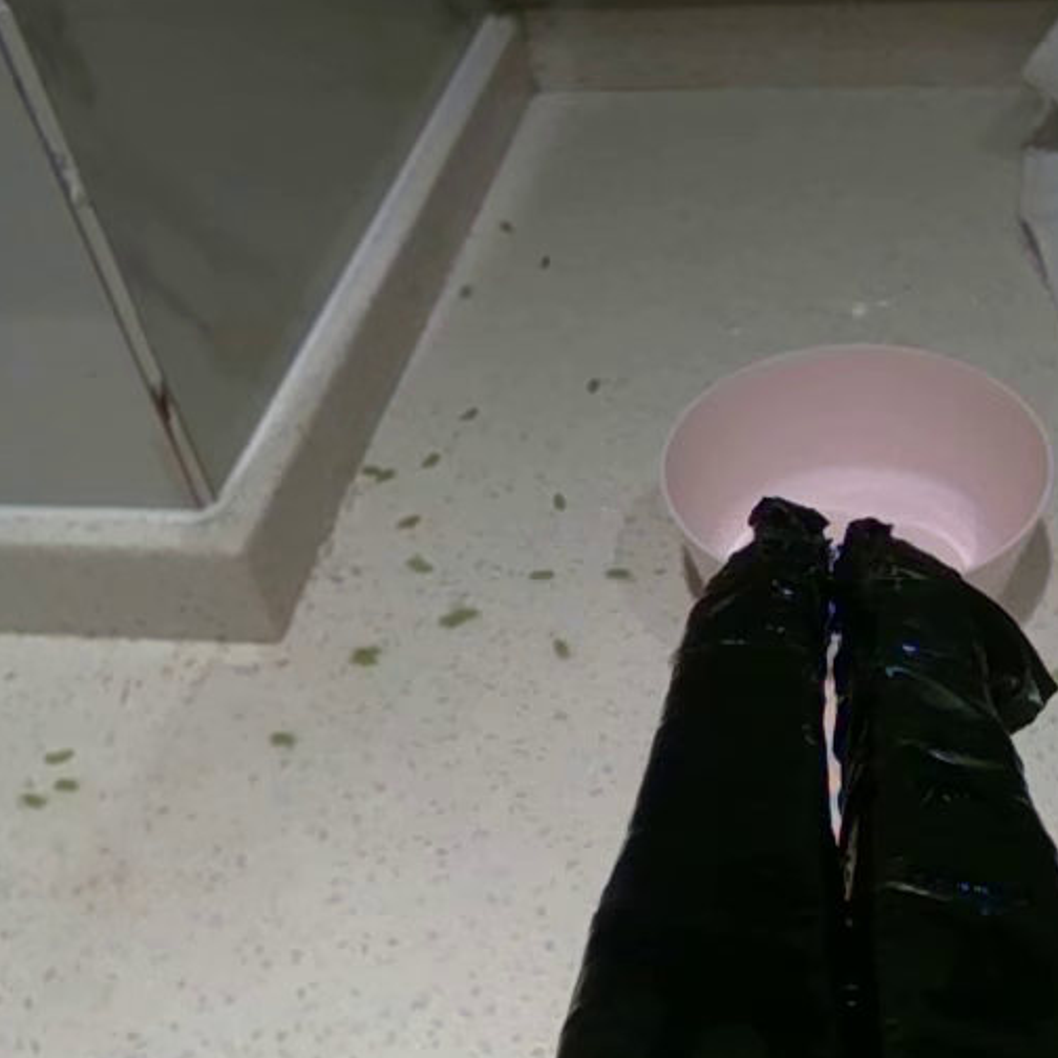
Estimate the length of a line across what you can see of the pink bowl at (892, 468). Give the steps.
Actual size ≈ 11.9 cm
Edge pixels: (664, 454), (1049, 478)
Apparent size = √((1049 − 664)² + (478 − 454)²) = 386 px
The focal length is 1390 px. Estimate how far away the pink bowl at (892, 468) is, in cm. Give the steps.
Depth = focal length × actual size ÷ apparent size = 1390 × 11.9 ÷ 386 = 42.9 cm
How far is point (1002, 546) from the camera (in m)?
0.41
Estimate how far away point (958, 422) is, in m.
0.45
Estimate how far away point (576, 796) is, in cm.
39.0
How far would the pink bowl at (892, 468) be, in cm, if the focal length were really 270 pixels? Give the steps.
Depth = focal length × actual size ÷ apparent size = 270 × 11.9 ÷ 386 = 8.3 cm
